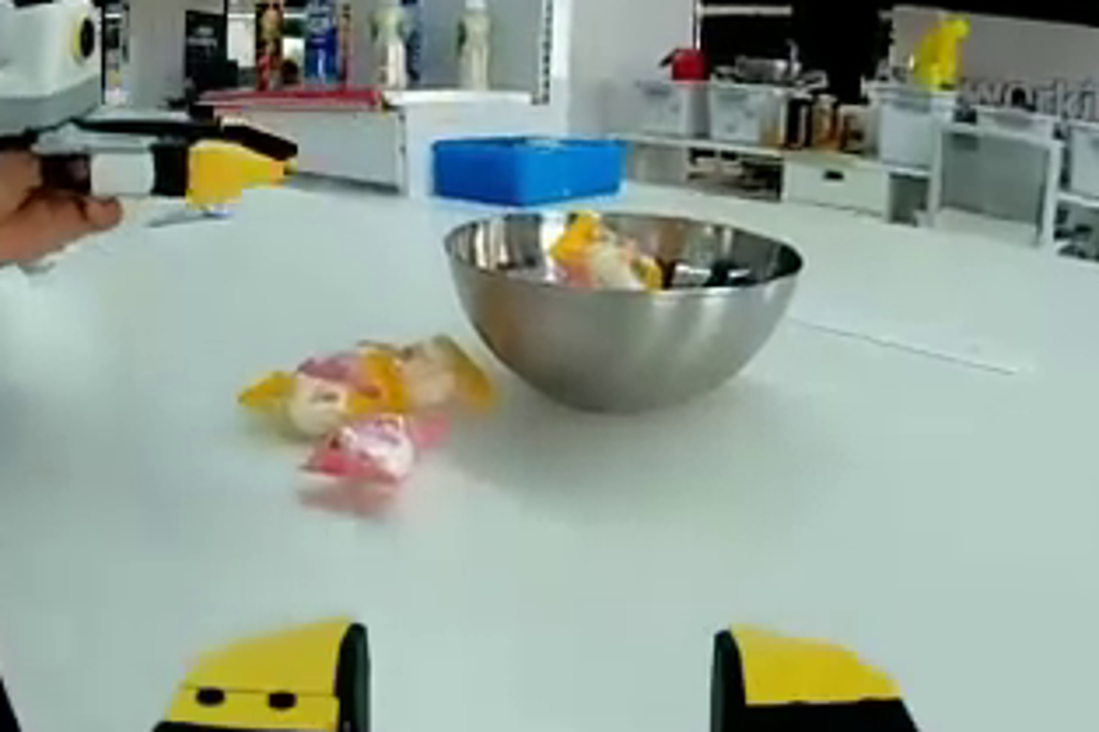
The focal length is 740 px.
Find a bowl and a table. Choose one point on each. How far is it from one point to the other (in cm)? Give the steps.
Bowl: at (624, 306), depth ≈ 32.4 cm
Table: at (1086, 516), depth ≈ 28.0 cm
Gap across the image ≈ 25.3 cm
Depth gap = 32.4 - 28.0 = 4.4 cm
Total distance = √(gap across the image² + depth gap²) = √(25.3² + 4.4²) = 25.7 cm
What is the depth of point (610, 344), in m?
0.338
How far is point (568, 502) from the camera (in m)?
0.316
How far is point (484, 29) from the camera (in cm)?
131.8
